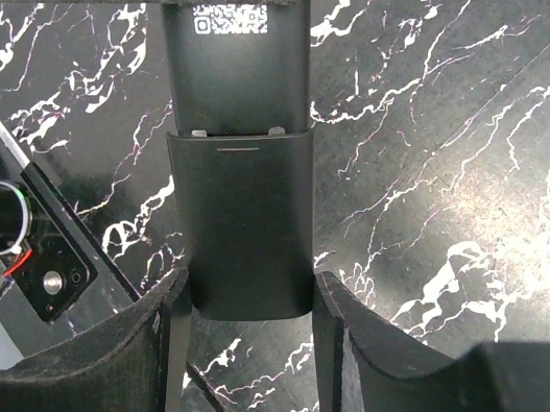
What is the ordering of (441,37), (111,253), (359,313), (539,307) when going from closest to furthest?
1. (359,313)
2. (539,307)
3. (441,37)
4. (111,253)

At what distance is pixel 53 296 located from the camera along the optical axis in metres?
0.393

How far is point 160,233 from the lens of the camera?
0.367m

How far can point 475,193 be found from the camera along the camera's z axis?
0.964 feet

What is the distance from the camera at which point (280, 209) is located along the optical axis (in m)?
0.128

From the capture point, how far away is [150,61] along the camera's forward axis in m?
0.379

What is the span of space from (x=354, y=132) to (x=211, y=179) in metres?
0.215

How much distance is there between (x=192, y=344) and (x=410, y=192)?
0.662 ft

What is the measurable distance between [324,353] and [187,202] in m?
0.057

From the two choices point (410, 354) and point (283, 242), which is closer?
point (410, 354)

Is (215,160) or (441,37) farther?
(441,37)

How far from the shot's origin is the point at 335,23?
33.1 centimetres

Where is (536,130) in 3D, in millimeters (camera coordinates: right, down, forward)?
(165, -47, 285)

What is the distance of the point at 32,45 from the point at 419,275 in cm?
39.4

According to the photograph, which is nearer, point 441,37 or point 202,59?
point 202,59

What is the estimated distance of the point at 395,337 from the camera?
0.087 meters

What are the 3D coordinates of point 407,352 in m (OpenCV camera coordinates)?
(0.023, 0.026, 0.078)

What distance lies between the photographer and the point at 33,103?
16.44 inches

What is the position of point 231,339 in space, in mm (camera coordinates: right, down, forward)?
(-33, 102, 342)

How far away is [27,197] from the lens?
0.401 metres

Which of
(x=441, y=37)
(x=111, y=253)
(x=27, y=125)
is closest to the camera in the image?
(x=441, y=37)

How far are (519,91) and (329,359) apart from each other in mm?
254
